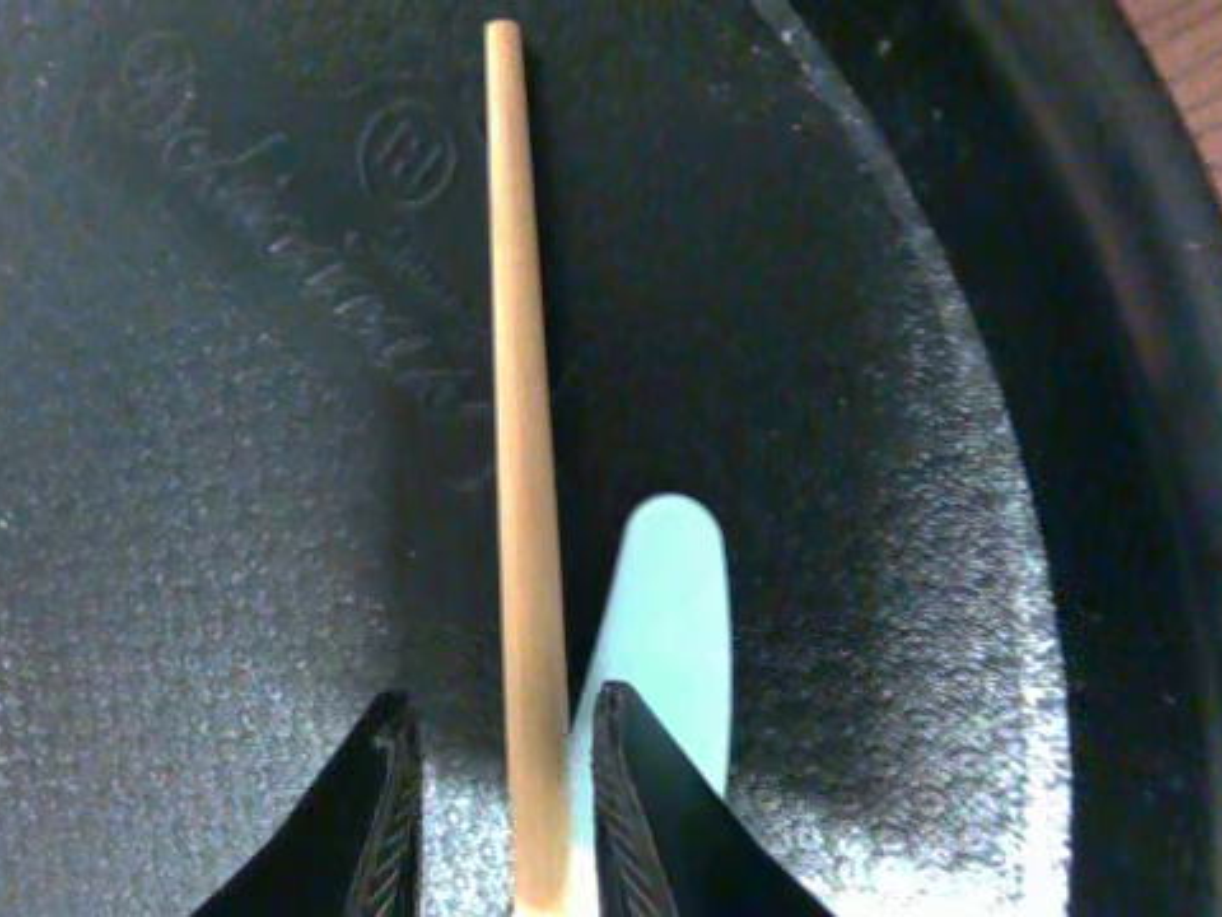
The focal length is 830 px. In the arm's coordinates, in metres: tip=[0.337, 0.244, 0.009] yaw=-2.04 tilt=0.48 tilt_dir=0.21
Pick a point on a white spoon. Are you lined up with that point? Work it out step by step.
White spoon: at (663, 638)
Going straight down, the gripper lands at: (514, 748)
Error right in the picture ≈ 0.016 m
Error up in the picture ≈ 0.013 m
Picture right, in the arm's axes = (cos(yaw), sin(yaw)) = (cos(-2.04), sin(-2.04)) = (-0.452, -0.892)
Picture up, in the arm's axes = (-sin(yaw), cos(yaw)) = (0.892, -0.452)
Move = error right × picture right + error up × picture up = 0.016 × (-0.452, -0.892) + 0.013 × (0.892, -0.452) = (0.004, -0.020) m
Goal = tip + move = (0.337, 0.244) + (0.004, -0.020) = (0.341, 0.224) m
Distance to move = √(0.004² + (-0.020)²) = 0.02040 m
Lined up (within 0.02 m)? 0.02040 ≥ 0.02, so no
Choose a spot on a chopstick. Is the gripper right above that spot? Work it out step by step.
Chopstick: at (520, 431)
Going straight down, the gripper lands at: (514, 748)
Error right in the picture ≈ -0.001 m
Error up in the picture ≈ 0.038 m
Picture right, in the arm's axes = (cos(yaw), sin(yaw)) = (cos(-2.04), sin(-2.04)) = (-0.452, -0.892)
Picture up, in the arm's axes = (-sin(yaw), cos(yaw)) = (0.892, -0.452)
Move = error right × picture right + error up × picture up = -0.001 × (-0.452, -0.892) + 0.038 × (0.892, -0.452) = (0.034, -0.016) m
Goal = tip + move = (0.337, 0.244) + (0.034, -0.016) = (0.371, 0.228) m
Distance to move = √(0.034² + (-0.016)²) = 0.038 m
Lined up (within 0.02 m)? 0.038 ≥ 0.02, so no
